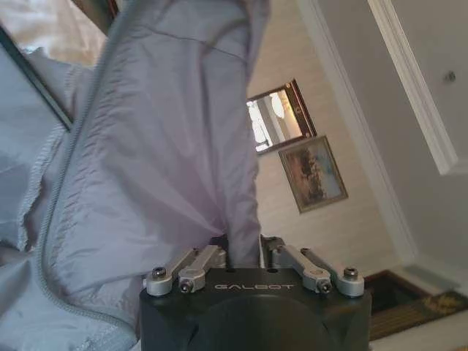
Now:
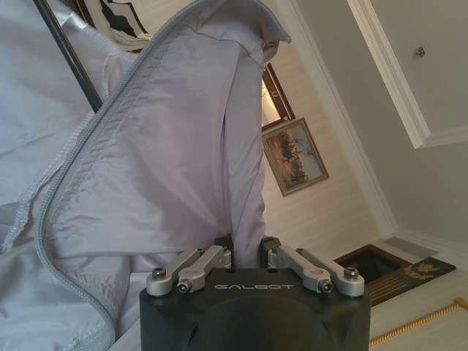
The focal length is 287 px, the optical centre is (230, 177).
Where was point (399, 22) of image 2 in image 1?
[429, 45]
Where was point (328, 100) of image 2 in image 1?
[352, 119]
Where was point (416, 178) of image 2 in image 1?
[440, 204]
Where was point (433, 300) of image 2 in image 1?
[455, 338]
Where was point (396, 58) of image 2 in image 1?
[425, 81]
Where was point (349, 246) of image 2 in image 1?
[366, 269]
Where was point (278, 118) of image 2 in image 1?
[300, 134]
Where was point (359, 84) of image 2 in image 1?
[384, 105]
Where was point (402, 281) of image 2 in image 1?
[420, 313]
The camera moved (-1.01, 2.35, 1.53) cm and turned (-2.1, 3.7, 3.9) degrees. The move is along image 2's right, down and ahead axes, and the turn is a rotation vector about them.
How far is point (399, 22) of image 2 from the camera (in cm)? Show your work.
Same point in image 1: (429, 45)
Lens distortion: small
With the camera's turn undone = (429, 45) rotated by (2.1, -3.7, -3.9) degrees = (397, 25)
Parallax in y = 25 - 22 = 3 px, too small to triangulate
Estimated depth ~ 229.4 cm
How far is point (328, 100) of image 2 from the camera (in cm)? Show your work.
Same point in image 1: (352, 119)
Lens distortion: small
With the camera's turn undone = (352, 119) rotated by (2.1, -3.7, -3.9) degrees = (327, 102)
Parallax in y = 102 - 100 = 2 px, too small to triangulate
Estimated depth ~ 357.7 cm
